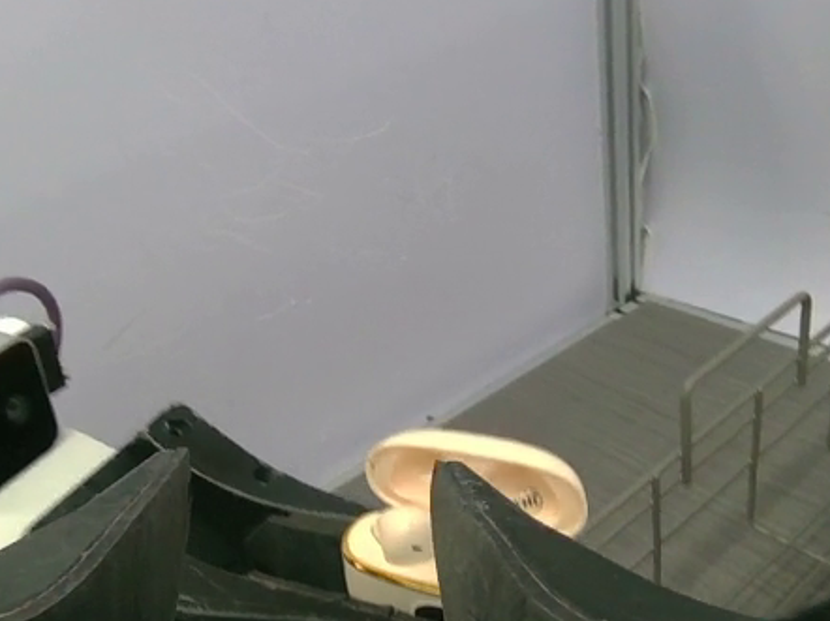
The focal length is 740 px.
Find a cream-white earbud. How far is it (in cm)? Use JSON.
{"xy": [402, 533], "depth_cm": 17.3}
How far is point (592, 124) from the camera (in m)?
0.811
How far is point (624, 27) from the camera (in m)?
0.759
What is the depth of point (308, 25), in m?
0.615
